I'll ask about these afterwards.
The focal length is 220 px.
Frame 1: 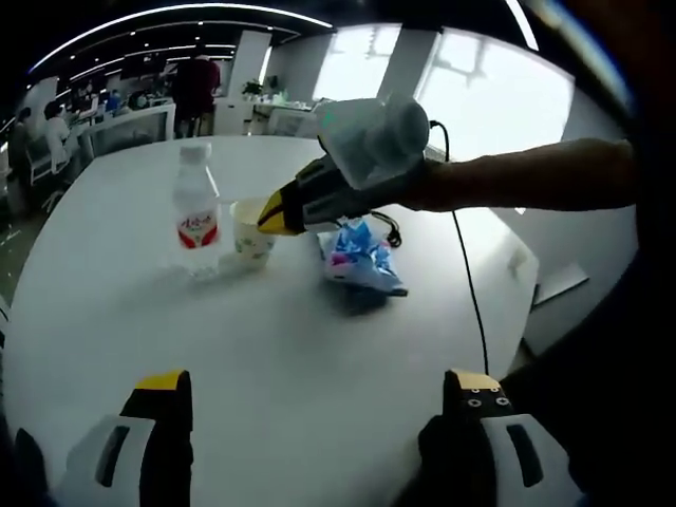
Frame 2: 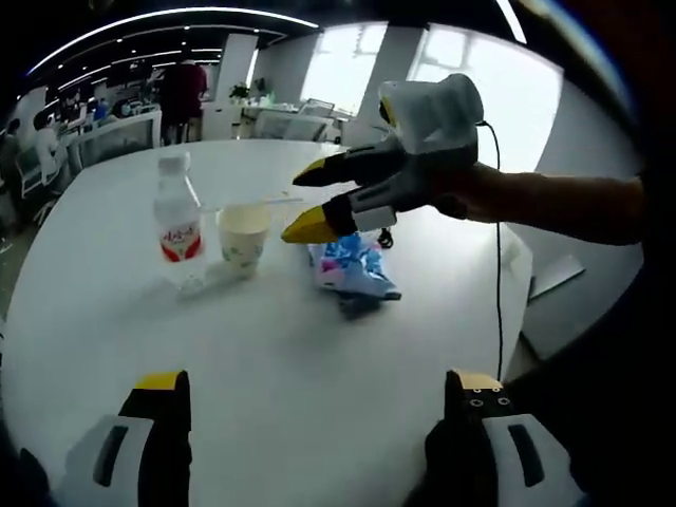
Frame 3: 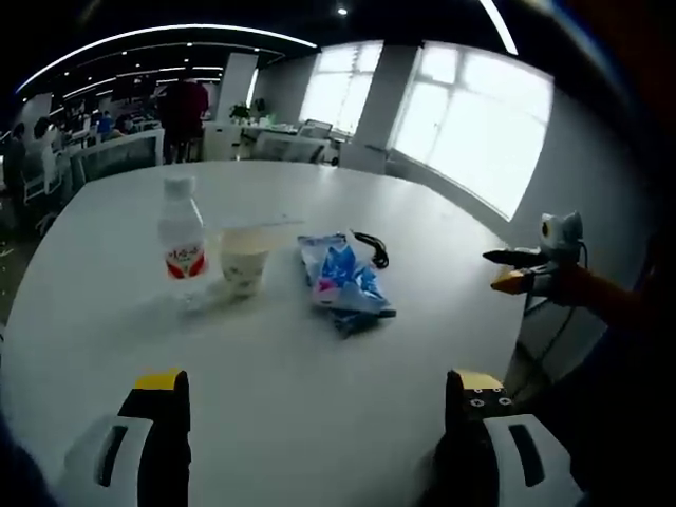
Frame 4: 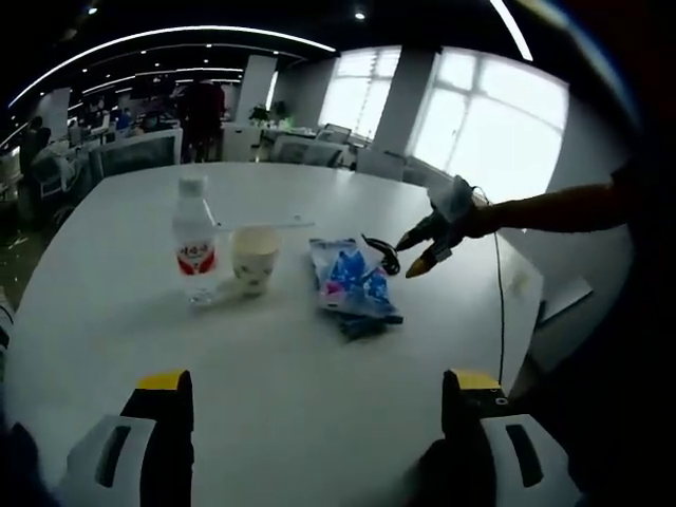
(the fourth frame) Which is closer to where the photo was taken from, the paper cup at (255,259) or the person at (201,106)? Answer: The paper cup.
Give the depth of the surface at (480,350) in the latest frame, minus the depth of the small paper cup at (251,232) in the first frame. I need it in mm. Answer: 50mm.
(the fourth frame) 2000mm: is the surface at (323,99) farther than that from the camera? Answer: Yes.
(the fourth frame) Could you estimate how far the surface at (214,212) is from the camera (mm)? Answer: 480mm.
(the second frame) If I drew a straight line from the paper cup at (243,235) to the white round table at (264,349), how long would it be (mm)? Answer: 137mm.
